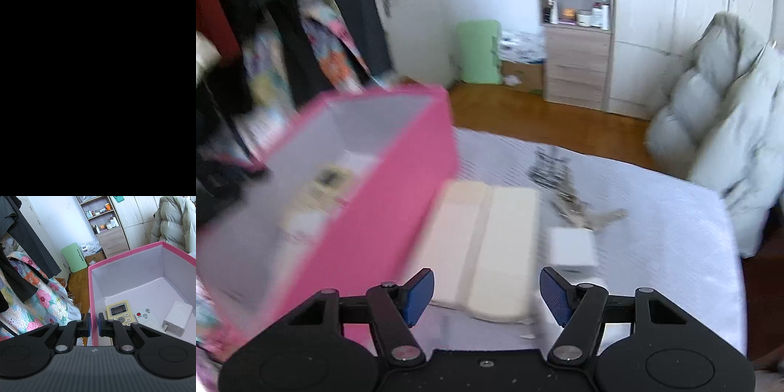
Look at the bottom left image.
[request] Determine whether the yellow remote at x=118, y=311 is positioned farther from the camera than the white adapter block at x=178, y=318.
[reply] yes
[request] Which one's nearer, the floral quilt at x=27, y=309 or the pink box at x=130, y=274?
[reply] the pink box
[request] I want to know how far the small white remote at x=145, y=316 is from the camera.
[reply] 229 mm
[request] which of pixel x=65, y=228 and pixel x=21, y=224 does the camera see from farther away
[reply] pixel x=65, y=228
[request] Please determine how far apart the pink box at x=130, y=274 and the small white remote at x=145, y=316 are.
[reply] 113 mm
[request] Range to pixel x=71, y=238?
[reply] 1976 mm
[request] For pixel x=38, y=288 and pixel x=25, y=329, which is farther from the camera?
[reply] pixel x=38, y=288
